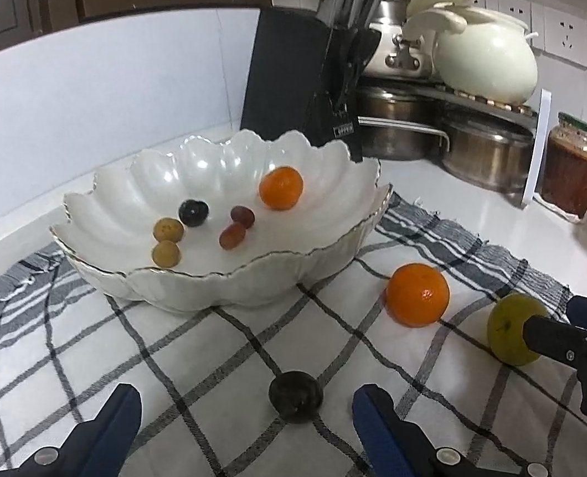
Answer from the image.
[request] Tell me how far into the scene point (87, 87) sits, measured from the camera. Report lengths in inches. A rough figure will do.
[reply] 13 in
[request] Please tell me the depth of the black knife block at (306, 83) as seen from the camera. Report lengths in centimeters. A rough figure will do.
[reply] 36 cm
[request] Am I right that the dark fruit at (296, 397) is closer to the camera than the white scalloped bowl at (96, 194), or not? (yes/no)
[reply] yes
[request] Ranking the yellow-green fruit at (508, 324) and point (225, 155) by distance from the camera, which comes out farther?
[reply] point (225, 155)
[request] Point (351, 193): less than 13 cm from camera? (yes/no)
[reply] no
